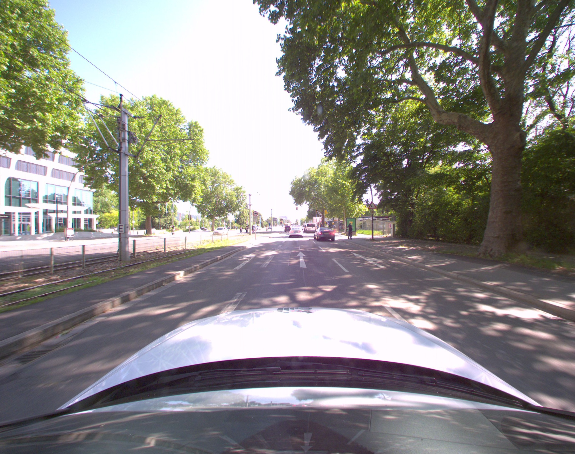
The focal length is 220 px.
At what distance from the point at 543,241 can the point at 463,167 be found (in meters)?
6.08

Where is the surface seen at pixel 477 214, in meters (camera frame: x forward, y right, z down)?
(12.60, 10.86, -0.68)

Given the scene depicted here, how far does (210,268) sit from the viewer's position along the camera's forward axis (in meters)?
8.27

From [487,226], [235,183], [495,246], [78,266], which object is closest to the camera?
[495,246]

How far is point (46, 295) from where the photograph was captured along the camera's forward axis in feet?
16.2

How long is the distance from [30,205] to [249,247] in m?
47.7

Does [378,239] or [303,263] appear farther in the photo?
[378,239]

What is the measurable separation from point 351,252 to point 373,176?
405 inches

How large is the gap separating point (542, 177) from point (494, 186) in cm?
366

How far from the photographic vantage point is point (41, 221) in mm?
45033

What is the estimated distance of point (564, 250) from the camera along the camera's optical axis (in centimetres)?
890

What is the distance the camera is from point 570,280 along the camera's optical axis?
16.4 ft

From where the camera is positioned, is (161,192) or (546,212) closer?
(546,212)

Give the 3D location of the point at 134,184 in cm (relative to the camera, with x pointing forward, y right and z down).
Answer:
(2975, -2173, -566)

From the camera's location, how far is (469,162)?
1249cm

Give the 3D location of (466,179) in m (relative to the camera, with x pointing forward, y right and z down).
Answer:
(12.02, 9.75, -2.58)

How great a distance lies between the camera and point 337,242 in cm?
2008

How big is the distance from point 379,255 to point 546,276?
19.4ft

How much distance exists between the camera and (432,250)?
440 inches

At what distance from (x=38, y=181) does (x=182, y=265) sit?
61417 mm

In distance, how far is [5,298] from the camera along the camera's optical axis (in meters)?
4.97

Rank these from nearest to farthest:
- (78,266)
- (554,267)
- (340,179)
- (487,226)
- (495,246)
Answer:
(554,267), (495,246), (487,226), (78,266), (340,179)

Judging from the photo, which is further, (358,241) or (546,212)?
(358,241)
